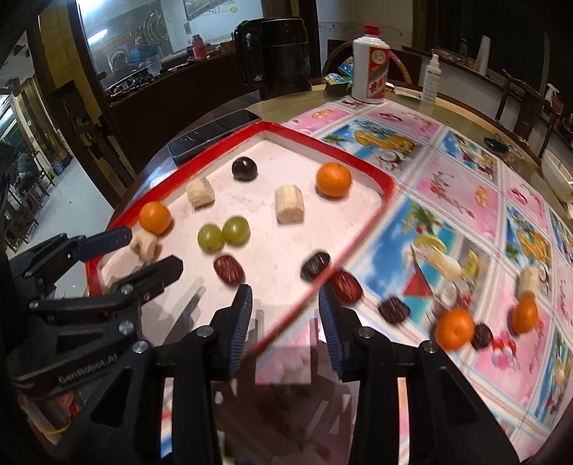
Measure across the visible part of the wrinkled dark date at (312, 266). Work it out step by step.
Physical size ≈ 2.9 cm
Opposite edges: (301, 278), (327, 252)
Apparent size = √((327 - 301)² + (278 - 252)²) = 37 px
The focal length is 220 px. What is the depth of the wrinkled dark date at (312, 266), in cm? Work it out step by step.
Depth = focal length · physical size / apparent size = 220 · 2.9 / 37 = 17.2 cm
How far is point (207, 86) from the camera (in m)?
0.979
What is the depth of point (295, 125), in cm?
32.8
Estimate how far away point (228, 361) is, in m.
0.067
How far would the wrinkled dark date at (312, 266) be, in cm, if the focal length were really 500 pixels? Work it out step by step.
Depth = focal length · physical size / apparent size = 500 · 2.9 / 37 = 39.2 cm
